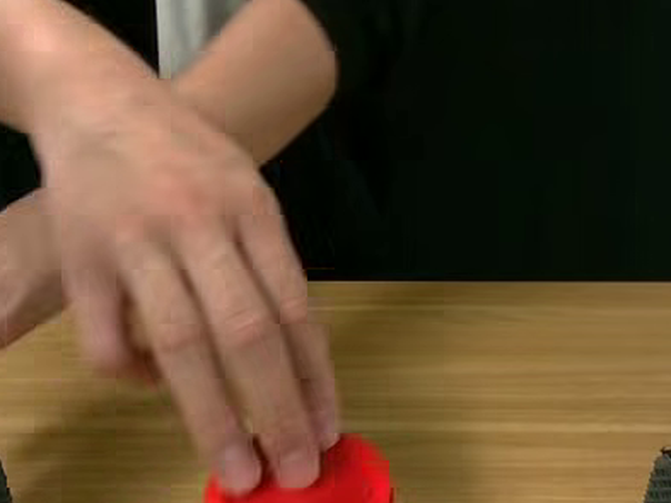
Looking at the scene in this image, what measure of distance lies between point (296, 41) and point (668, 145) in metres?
0.650

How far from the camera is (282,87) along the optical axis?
38.0 centimetres

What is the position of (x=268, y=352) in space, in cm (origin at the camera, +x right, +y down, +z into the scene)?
(-2.2, 3.4, 22.2)

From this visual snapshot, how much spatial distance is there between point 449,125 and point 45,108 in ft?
2.019

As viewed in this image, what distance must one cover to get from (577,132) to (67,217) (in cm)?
73.0

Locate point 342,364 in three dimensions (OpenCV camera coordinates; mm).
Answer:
(5, 86, 508)

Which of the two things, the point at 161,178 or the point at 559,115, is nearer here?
the point at 161,178

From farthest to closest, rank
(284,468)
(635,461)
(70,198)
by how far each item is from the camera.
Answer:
(635,461) → (70,198) → (284,468)

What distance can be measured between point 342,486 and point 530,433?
242 millimetres

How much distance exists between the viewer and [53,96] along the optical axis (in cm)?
27.3

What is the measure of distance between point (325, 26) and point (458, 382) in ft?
0.866

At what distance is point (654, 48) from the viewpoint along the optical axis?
31.72 inches

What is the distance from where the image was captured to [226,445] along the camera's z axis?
22.0 cm

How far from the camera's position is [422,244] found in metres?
0.869

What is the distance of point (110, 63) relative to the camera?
11.05 inches

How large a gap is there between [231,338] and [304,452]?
0.046m

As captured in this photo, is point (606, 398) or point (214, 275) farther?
point (606, 398)

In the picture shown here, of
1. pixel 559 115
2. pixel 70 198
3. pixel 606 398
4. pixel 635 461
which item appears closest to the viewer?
pixel 70 198

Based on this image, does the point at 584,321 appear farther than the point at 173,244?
Yes

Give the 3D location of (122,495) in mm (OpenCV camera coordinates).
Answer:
(-122, 140, 377)

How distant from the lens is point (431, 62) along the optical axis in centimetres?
79.4

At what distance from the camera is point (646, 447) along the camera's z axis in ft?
1.349

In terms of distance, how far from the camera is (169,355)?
22.0cm
